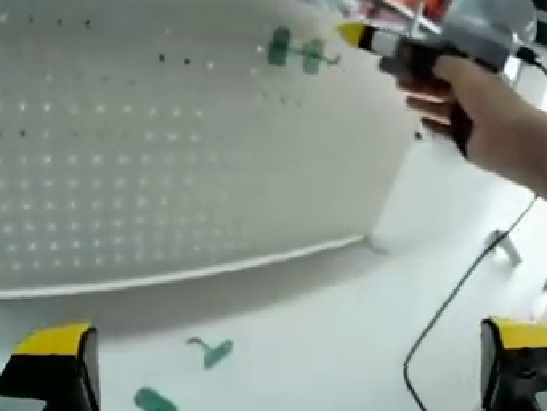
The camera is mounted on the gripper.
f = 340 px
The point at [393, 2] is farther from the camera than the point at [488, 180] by 1548 mm.
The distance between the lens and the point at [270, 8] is 313 mm.
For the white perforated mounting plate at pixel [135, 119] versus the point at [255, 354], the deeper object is the point at [255, 354].
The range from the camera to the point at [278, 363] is 368 mm.
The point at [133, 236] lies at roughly 375 mm from the camera.
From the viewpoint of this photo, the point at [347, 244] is 642 mm away.
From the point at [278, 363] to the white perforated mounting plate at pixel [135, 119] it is 306 mm.
